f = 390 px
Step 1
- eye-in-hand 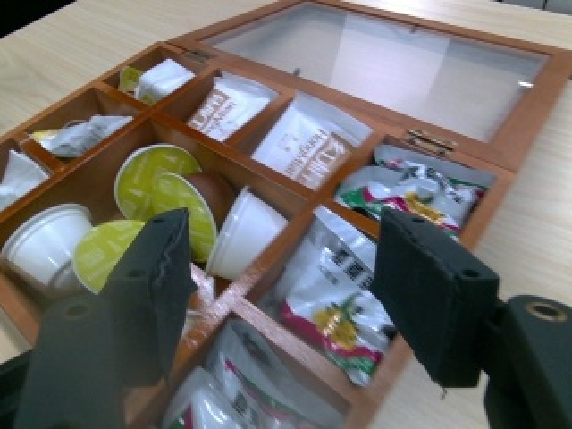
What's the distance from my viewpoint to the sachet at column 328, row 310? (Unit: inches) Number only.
6.5
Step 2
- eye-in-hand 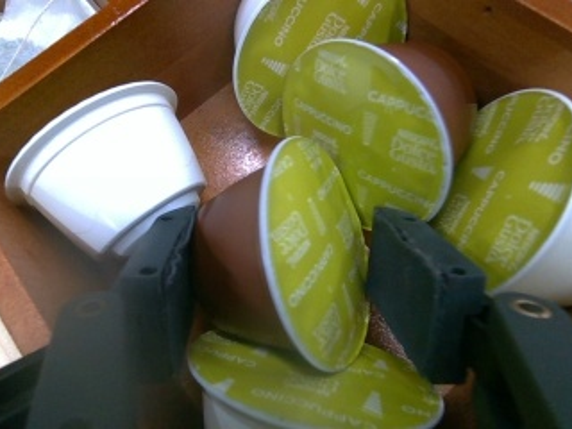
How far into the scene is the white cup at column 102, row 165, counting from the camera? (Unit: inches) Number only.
3.5
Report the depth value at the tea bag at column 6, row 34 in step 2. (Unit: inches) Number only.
4.5
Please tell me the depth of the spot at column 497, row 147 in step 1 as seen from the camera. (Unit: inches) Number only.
8.5
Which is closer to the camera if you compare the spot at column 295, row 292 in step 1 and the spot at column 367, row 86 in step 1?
spot at column 295, row 292 in step 1
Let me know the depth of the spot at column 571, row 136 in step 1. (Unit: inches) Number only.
11.3
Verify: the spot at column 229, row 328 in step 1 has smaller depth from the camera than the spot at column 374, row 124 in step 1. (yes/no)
yes
